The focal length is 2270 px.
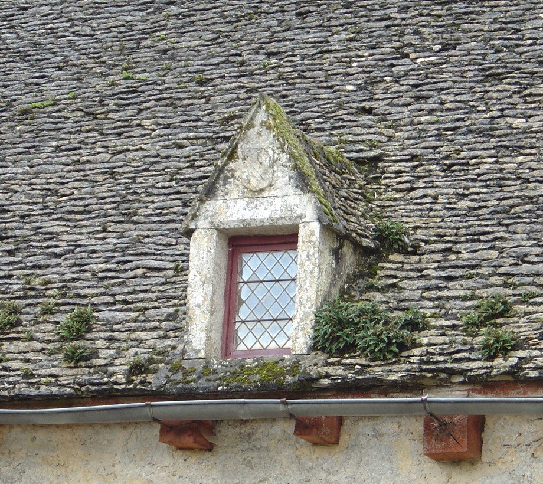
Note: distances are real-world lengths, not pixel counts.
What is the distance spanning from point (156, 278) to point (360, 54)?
4.28 metres

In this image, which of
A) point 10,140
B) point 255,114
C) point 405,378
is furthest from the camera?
point 10,140

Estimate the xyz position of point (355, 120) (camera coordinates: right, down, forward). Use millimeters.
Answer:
(720, -1046, 19594)

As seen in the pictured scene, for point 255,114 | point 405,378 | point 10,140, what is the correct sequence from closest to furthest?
point 405,378
point 255,114
point 10,140

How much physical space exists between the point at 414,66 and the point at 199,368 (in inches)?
211

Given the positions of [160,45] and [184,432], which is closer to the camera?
[184,432]

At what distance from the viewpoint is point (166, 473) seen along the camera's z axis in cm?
1659

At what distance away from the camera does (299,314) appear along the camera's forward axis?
16.0m

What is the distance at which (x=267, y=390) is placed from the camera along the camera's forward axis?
15.3 m

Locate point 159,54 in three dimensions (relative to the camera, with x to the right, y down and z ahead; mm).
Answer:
(-1108, -1856, 22500)

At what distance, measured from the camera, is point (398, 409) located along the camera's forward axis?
48.3 ft

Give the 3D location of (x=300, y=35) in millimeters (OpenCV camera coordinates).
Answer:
(276, -1998, 21937)

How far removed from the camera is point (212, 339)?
53.6 feet

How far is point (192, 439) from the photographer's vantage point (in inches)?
637

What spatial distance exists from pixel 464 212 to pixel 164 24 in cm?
684

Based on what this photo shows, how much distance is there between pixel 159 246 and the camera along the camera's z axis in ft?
59.6

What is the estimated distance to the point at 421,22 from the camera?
69.8 ft

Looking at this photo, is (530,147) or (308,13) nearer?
(530,147)

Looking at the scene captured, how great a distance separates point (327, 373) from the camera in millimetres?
15156

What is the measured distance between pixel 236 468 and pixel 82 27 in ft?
28.8

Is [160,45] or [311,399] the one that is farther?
[160,45]

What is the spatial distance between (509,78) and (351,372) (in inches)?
201

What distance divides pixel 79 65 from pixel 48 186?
3.16 m
